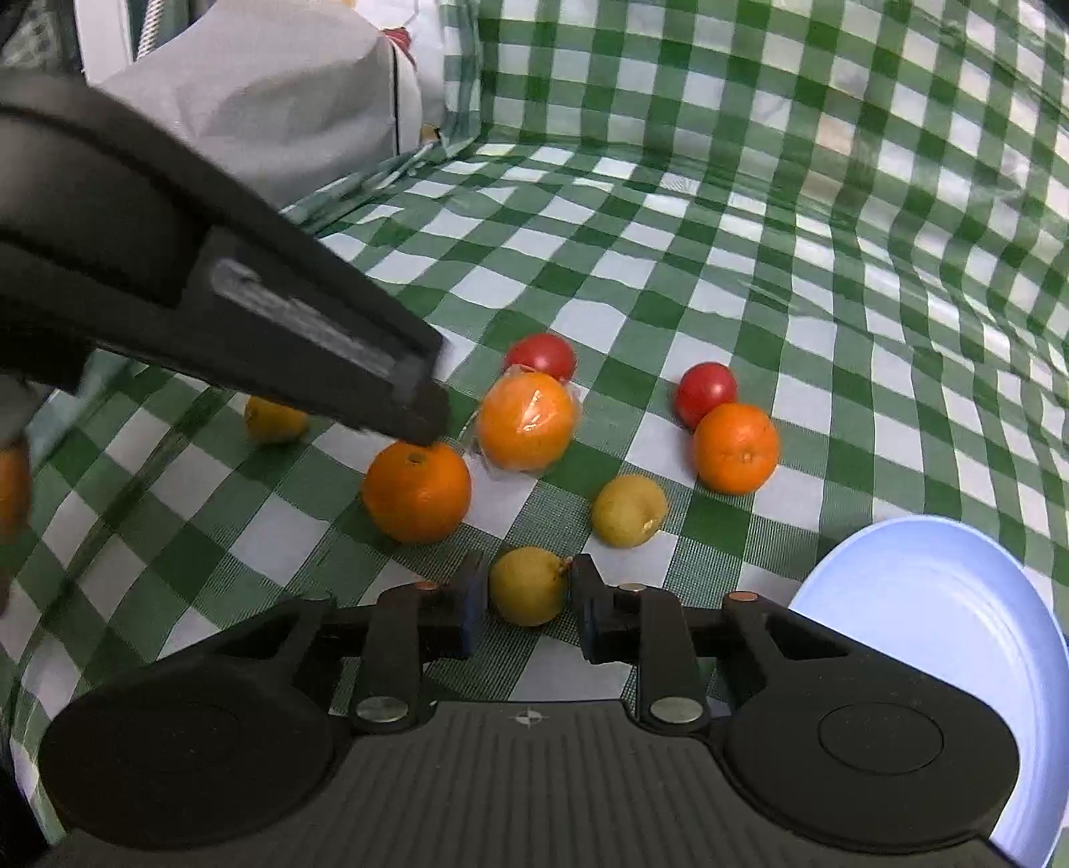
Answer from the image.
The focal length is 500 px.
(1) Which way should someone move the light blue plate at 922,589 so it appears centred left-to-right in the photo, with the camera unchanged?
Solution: left
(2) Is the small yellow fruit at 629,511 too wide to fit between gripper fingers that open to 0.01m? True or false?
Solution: true
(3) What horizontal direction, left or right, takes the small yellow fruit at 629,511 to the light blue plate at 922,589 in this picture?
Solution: right
